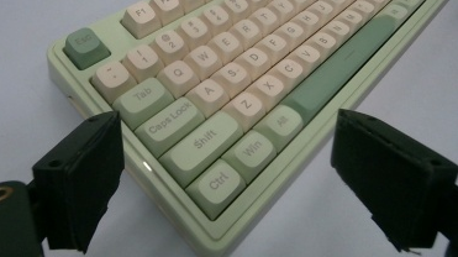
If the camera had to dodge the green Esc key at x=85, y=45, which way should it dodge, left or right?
Right

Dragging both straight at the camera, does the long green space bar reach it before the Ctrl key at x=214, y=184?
No

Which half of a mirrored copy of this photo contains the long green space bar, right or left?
Left

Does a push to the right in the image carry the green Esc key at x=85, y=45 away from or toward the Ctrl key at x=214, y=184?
Toward

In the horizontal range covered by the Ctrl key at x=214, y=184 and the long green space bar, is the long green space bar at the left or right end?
Right

